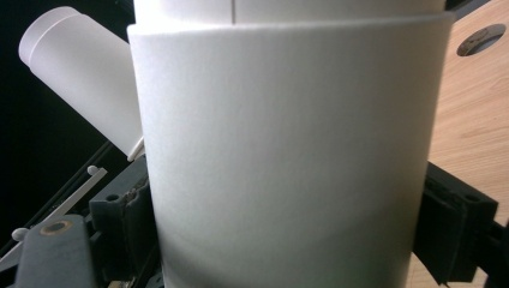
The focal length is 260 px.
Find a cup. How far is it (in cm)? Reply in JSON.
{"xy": [288, 162], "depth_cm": 5.2}
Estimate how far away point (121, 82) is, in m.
0.204
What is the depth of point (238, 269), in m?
0.062
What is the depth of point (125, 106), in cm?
20.5
